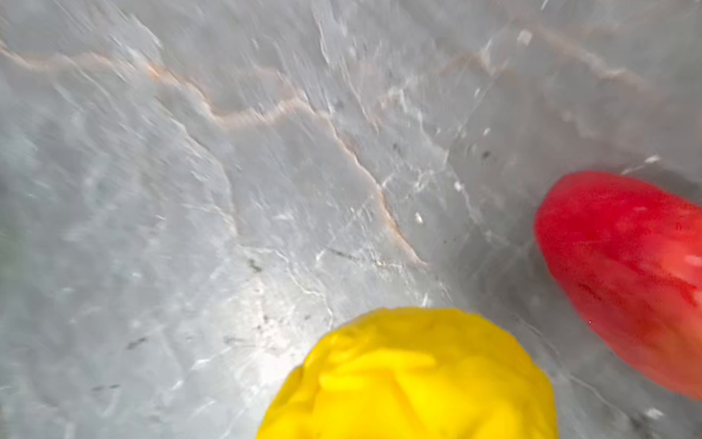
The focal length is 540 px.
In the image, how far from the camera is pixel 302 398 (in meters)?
0.09

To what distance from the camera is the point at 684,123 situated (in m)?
0.18

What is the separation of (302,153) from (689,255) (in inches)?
5.76

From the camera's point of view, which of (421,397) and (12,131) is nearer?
(421,397)

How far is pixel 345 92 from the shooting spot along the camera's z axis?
8.67 inches

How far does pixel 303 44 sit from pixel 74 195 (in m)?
0.12

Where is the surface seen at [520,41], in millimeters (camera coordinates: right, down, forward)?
(67, -65, 199)

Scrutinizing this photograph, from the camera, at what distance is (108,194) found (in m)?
0.25

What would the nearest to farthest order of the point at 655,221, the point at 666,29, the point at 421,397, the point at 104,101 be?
the point at 421,397 → the point at 655,221 → the point at 666,29 → the point at 104,101

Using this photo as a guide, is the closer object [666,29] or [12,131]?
[666,29]

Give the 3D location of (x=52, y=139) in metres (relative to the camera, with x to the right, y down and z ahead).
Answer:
(-0.133, -0.036, 0.262)

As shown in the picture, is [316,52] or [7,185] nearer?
[316,52]

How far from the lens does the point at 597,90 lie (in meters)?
0.19

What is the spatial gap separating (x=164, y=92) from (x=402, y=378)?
19.9 centimetres

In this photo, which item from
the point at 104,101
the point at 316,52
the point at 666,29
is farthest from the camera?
the point at 104,101

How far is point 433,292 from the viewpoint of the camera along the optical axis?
0.21m

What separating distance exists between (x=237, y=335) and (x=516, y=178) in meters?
0.13

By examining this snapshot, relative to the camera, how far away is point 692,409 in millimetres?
179

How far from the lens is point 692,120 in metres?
0.18

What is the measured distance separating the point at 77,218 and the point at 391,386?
215 millimetres

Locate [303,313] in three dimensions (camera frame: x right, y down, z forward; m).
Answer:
(-0.017, 0.034, 0.224)

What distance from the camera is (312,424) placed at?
0.09 meters

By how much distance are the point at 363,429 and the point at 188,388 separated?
17.4cm
